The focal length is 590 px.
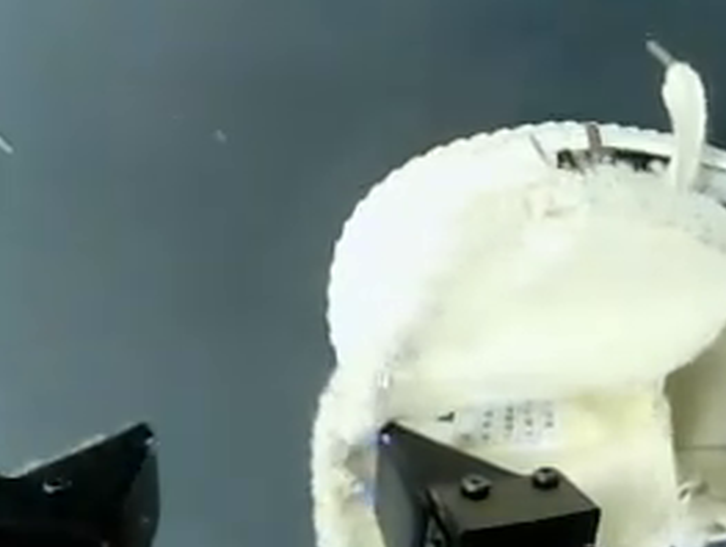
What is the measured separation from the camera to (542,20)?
171mm

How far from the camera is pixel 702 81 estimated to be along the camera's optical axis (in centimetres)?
16.1

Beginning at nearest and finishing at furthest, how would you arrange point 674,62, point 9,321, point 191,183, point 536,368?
point 536,368 < point 674,62 < point 191,183 < point 9,321

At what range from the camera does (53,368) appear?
0.219 metres

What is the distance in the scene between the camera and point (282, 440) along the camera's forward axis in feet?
0.655

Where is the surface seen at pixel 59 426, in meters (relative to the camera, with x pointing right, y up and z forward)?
(-0.128, -0.069, 0.221)

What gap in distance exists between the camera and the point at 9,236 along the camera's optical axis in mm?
218

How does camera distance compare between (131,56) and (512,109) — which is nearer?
(512,109)

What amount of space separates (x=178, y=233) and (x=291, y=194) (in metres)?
0.045

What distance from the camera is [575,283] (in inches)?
4.68

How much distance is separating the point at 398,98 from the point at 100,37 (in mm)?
123

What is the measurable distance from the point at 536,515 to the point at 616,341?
0.057 metres

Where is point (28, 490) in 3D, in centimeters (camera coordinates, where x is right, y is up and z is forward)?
(-5.3, -3.7, 8.0)

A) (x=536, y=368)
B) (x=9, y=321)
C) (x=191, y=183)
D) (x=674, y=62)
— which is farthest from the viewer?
(x=9, y=321)

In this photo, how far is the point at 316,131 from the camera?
0.617ft

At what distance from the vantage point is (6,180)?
21.6cm

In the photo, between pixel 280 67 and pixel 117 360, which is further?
pixel 117 360

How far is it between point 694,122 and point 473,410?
8.6 centimetres

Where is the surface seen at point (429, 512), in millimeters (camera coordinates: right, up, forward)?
(12, -39, 90)

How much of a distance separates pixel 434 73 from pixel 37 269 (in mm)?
175

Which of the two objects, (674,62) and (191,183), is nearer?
(674,62)

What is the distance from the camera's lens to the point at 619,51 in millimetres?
166

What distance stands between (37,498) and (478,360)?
91mm
